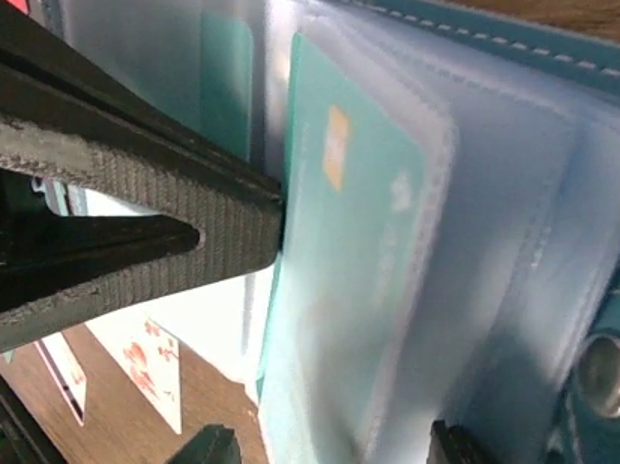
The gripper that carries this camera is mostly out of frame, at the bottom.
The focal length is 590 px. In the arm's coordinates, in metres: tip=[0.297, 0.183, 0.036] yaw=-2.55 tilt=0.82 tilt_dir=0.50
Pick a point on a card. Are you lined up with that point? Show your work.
Card: pixel (54, 352)
Going straight down, the gripper lands at: (340, 455)
Gap right in the image ≈ -0.249 m
Gap up in the image ≈ -0.101 m (measured parallel to the ground, though from here the point appears above the landing spot)
Image right, in the arm's axes = (cos(yaw), sin(yaw)) = (cos(-2.55), sin(-2.55)) = (-0.830, -0.558)
Image up, in the arm's axes = (-sin(yaw), cos(yaw)) = (0.558, -0.830)
Move = gap right × image right + gap up × image up = -0.249 × (-0.830, -0.558) + (-0.101) × (0.558, -0.830) = (0.150, 0.223) m
Goal = tip + move = (0.297, 0.183) + (0.150, 0.223) = (0.447, 0.406) m
Distance to move = √(0.150² + 0.223²) = 0.269 m
Lined up (within 0.02 m)? 0.269 ≥ 0.02, so no
